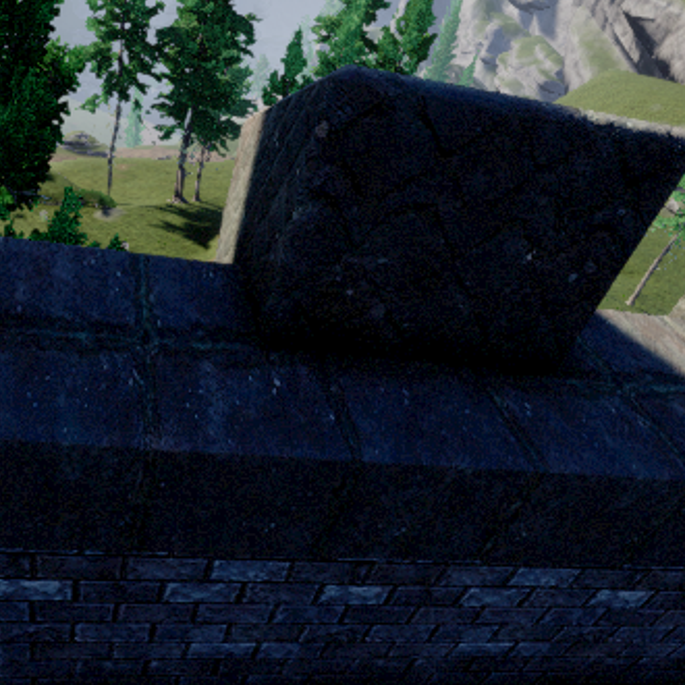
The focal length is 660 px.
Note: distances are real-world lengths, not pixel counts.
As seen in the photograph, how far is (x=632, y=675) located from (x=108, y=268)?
3.54m

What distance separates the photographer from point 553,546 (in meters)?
2.83

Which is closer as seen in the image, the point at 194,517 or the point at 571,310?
the point at 194,517

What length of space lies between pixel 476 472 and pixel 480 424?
10.1 inches

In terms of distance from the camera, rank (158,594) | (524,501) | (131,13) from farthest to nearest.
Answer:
(131,13), (524,501), (158,594)

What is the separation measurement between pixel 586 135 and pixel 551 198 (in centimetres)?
21

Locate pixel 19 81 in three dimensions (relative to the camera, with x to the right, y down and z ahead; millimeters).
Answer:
(-3376, -2679, 6975)

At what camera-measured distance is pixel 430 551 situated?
2655mm

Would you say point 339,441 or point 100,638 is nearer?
point 339,441

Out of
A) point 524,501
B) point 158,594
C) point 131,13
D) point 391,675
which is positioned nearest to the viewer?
point 158,594

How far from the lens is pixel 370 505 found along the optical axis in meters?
2.40

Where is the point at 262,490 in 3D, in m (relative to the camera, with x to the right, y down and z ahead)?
(-0.28, 0.51, 2.22)

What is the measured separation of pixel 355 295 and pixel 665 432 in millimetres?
1422

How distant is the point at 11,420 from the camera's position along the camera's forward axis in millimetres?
1888

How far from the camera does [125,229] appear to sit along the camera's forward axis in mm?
34384

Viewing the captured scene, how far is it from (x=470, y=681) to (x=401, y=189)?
256 cm

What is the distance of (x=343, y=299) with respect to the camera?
264cm

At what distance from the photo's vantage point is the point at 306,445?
7.30 ft

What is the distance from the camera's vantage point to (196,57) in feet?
117

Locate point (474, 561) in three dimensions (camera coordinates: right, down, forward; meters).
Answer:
(0.53, 0.91, 2.77)

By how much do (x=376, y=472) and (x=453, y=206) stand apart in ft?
3.16

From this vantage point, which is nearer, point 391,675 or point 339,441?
point 339,441

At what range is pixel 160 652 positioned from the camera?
2.67 metres
